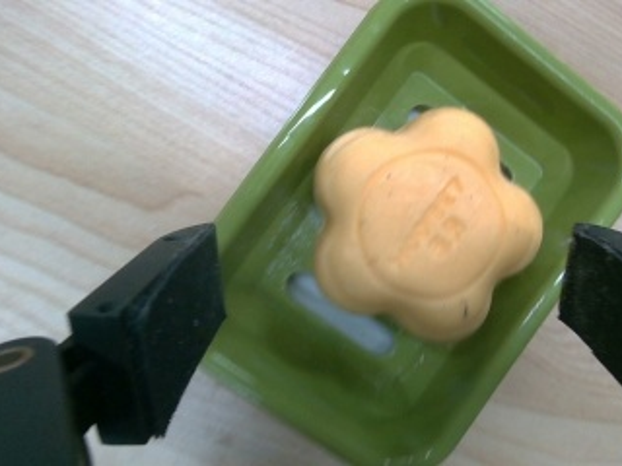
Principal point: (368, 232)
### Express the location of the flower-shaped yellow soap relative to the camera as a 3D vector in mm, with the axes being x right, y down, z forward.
(16, 0, 107)

